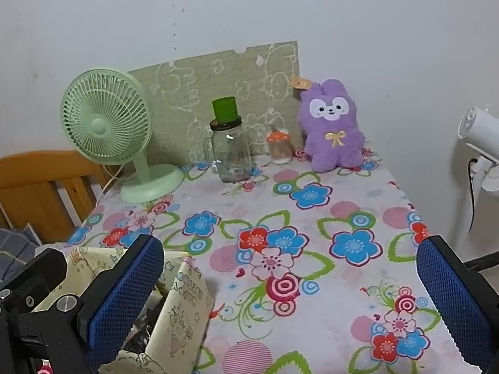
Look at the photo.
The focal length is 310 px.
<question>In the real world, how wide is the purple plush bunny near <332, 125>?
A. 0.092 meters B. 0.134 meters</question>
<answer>B.</answer>
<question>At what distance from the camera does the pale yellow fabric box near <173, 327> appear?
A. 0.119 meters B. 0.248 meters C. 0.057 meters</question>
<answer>B.</answer>
